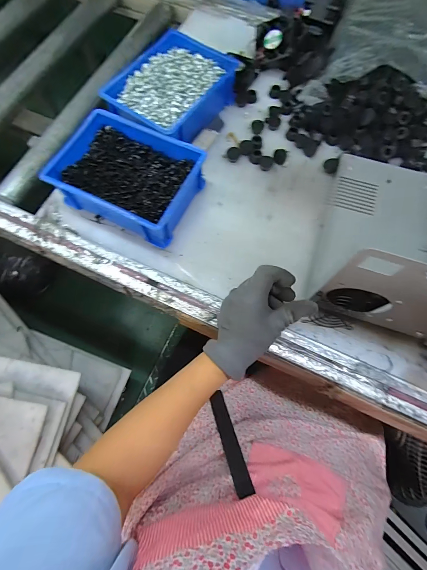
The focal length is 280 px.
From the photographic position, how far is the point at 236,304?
1.085 feet

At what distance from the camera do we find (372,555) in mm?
364

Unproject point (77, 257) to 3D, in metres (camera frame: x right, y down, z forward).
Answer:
(-0.201, -0.041, 0.421)

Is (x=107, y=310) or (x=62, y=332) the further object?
(x=107, y=310)

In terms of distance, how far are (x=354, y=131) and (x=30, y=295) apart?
1.254m

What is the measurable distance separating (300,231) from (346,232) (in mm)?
67

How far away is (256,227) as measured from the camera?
1.443 feet

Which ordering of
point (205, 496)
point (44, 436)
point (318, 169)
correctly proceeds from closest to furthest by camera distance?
point (205, 496) → point (318, 169) → point (44, 436)

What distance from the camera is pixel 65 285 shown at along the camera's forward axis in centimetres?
129.2

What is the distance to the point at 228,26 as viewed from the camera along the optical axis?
0.596m

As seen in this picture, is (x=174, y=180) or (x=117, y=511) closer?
(x=117, y=511)

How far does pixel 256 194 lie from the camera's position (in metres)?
0.457

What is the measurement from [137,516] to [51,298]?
1120mm

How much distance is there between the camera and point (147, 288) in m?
0.406

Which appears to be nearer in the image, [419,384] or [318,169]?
[419,384]

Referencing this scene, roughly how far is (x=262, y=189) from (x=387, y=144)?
0.698 ft

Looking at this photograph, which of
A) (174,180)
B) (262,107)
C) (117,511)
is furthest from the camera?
(262,107)

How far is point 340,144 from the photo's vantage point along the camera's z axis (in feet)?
1.589

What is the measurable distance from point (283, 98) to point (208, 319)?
43.4 cm

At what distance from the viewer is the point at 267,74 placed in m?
0.528

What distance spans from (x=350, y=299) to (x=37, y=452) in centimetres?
79.4

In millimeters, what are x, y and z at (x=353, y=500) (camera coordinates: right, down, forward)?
(194, 297, 392)

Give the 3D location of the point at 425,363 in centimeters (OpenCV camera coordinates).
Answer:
(27.6, 10.2, 36.9)
